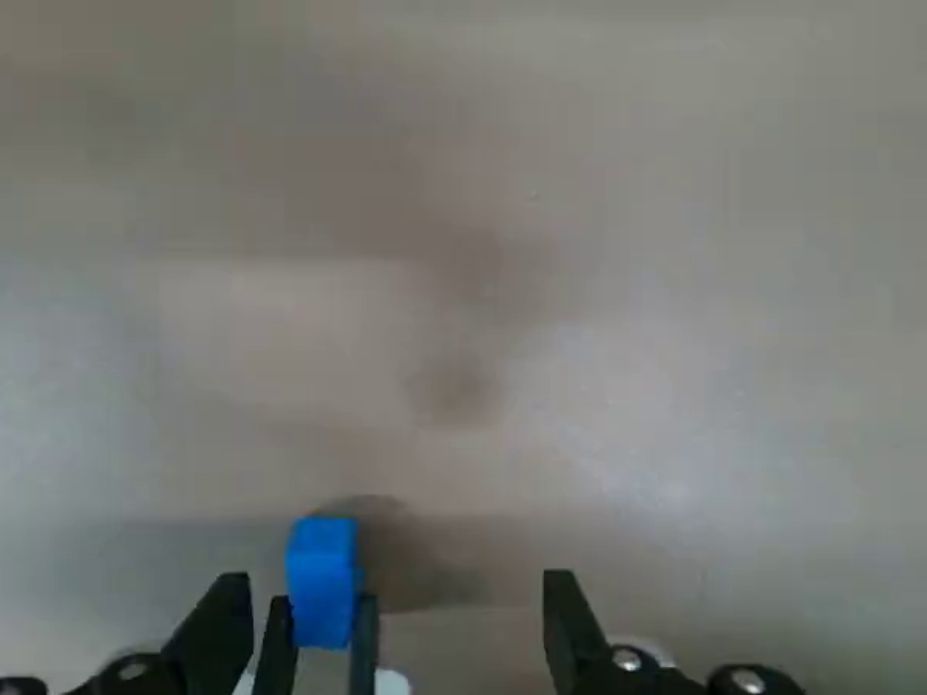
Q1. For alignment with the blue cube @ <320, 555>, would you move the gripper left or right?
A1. Left, judging by the image.

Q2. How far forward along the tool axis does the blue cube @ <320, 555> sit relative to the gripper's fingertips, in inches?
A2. That'd be 0.5 in.

